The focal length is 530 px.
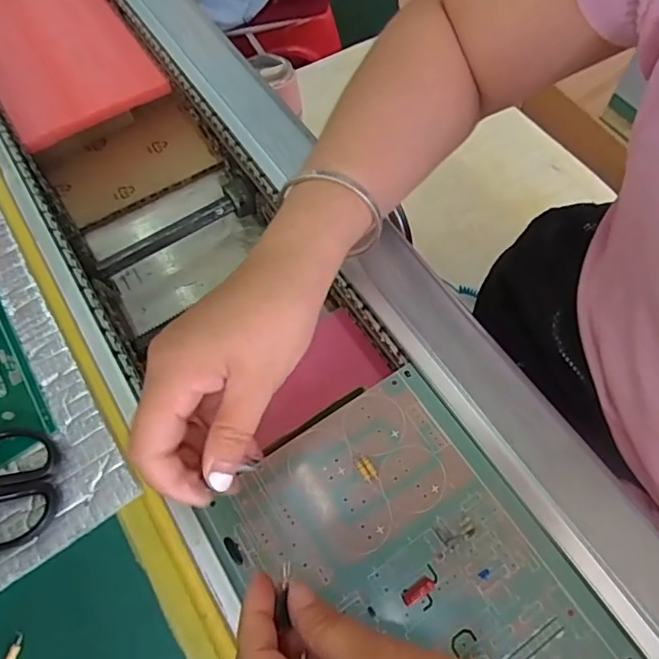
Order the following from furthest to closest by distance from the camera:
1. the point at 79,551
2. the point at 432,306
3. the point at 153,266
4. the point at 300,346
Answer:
the point at 153,266
the point at 432,306
the point at 79,551
the point at 300,346

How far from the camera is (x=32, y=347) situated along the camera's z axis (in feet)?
1.06

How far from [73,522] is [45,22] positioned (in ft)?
1.68

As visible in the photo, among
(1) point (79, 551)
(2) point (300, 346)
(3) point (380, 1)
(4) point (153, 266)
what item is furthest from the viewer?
(3) point (380, 1)

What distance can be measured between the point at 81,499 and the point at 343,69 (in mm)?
665

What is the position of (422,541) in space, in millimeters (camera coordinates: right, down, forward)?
(49, 111, 278)

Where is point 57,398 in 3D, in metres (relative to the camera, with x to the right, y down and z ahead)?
(-0.151, 0.039, 0.306)

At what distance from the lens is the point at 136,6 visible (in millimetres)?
477

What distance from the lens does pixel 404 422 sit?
30.6cm

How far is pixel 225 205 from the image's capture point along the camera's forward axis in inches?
18.63

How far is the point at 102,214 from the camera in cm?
51.0

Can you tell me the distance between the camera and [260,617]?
0.21m

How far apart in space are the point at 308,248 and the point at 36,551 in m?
0.20

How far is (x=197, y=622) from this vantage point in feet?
0.85

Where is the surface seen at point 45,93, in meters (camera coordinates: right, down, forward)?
(-0.259, -0.216, 0.502)

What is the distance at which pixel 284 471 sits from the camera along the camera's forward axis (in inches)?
11.75

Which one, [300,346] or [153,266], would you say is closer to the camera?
[300,346]

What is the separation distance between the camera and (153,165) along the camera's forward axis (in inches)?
21.03

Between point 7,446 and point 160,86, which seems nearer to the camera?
point 7,446

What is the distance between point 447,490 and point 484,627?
6.6 centimetres

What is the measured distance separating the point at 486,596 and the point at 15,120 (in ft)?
1.73

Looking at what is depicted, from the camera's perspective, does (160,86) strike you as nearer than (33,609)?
No

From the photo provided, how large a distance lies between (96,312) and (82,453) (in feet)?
0.33
